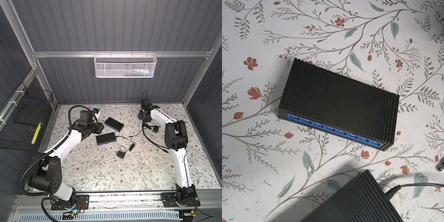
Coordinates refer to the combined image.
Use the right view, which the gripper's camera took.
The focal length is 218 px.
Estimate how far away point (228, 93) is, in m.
0.26
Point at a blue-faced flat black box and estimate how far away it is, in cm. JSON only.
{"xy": [338, 95], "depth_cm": 26.1}
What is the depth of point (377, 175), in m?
0.27
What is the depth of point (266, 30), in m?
0.29
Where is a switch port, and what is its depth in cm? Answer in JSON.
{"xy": [324, 127], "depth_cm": 26.1}
